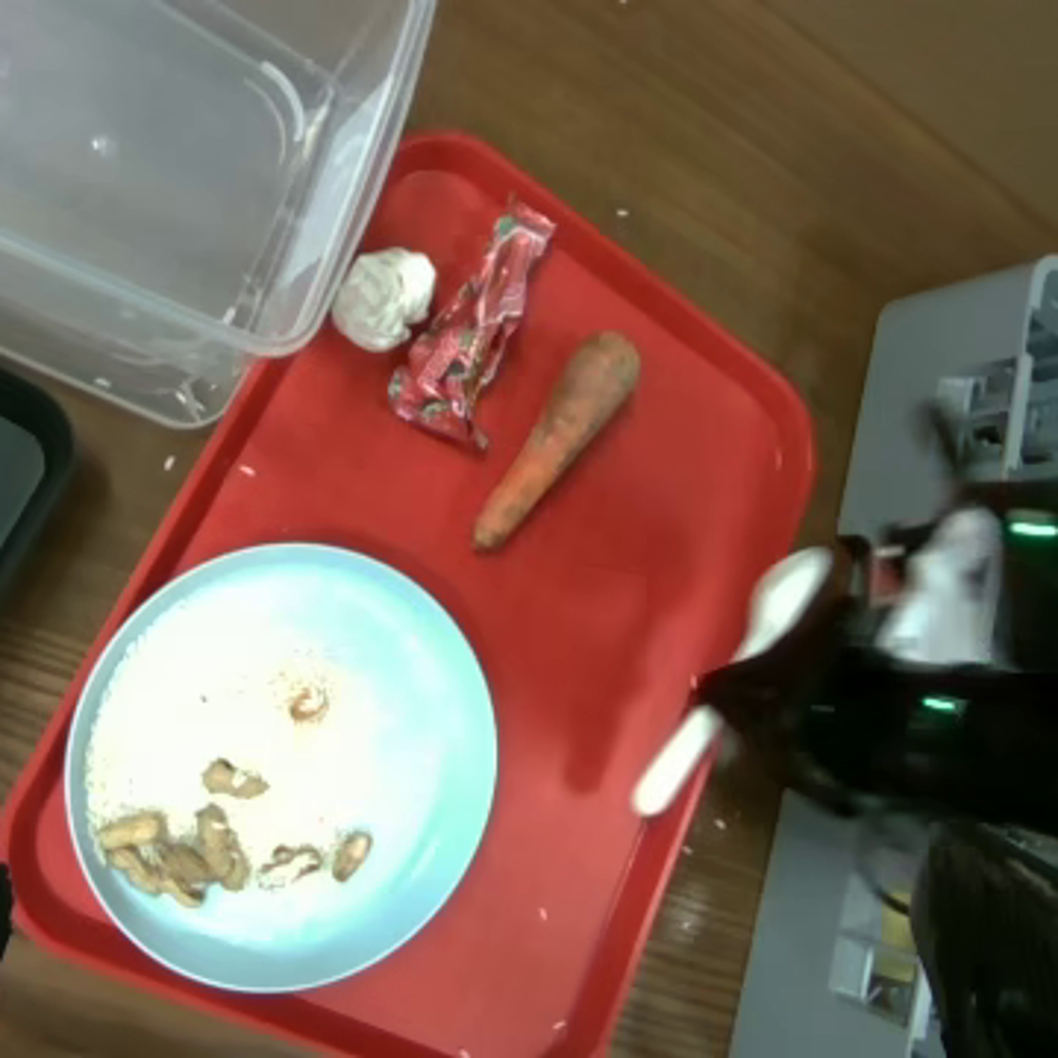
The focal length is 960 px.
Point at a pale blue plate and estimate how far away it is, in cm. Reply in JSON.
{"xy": [239, 944], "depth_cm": 39.3}
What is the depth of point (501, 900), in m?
0.454
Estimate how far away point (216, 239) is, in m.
0.425
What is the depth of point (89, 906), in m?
0.373
